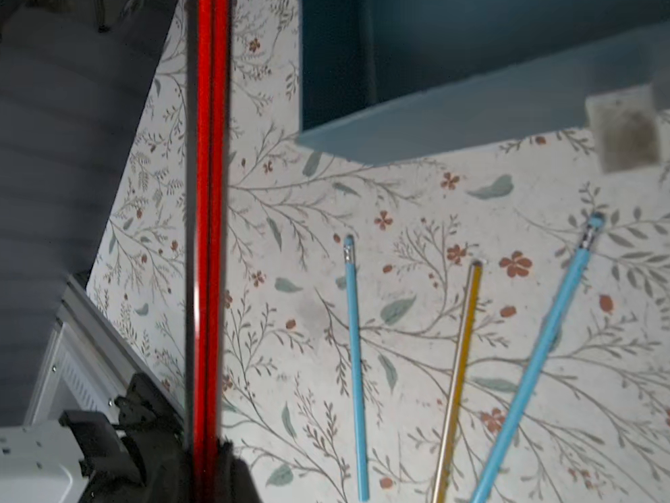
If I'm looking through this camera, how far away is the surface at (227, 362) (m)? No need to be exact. 0.45 m
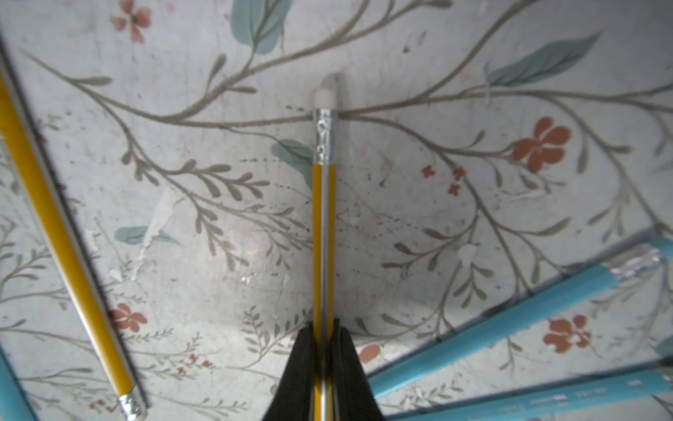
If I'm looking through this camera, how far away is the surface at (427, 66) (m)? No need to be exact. 0.07 m
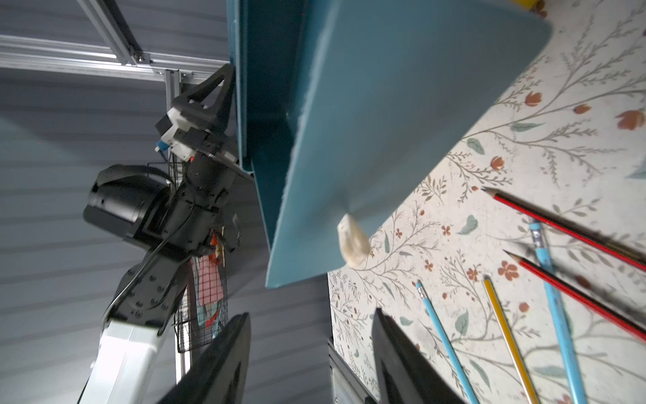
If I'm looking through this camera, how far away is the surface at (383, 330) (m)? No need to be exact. 0.09 m
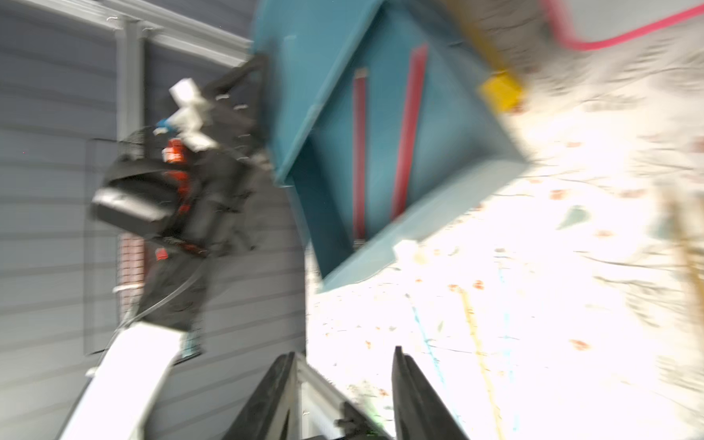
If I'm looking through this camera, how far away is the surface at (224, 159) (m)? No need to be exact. 0.31 m
